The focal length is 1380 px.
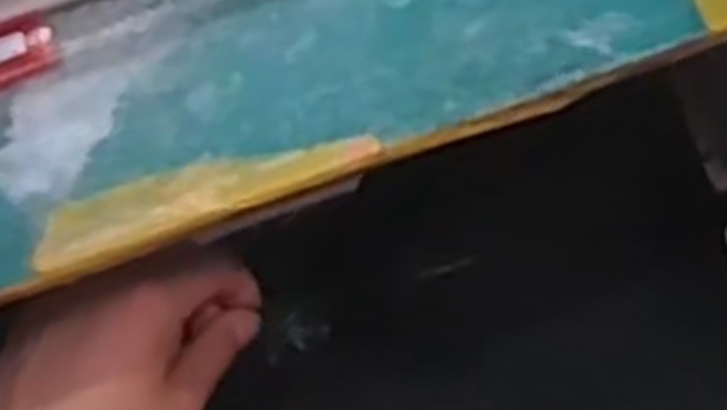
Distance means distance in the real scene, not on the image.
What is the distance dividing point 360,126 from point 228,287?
14.8 cm

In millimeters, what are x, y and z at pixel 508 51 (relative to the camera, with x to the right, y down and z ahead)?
(55, -58, 529)

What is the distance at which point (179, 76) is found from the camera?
0.523 meters

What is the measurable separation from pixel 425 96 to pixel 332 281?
0.262 meters

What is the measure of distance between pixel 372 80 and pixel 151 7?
8.9cm

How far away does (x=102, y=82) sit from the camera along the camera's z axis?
52.0cm

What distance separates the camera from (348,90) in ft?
1.714

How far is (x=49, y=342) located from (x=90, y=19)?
5.91 inches

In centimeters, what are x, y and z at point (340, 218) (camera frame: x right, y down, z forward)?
(-1.3, 0.7, 76.9)

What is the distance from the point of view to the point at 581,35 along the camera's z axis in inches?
20.93

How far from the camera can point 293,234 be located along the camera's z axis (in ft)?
2.536

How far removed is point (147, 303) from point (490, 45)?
7.08 inches

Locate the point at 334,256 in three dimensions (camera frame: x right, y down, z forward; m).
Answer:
(-0.016, 0.029, 0.768)

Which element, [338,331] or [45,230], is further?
[338,331]

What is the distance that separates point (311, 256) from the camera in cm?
77.0

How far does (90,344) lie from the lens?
0.579 m

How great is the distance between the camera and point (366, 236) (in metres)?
0.764

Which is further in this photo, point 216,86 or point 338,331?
point 338,331

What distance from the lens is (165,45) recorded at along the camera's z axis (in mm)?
525

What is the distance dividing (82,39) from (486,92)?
15.4cm
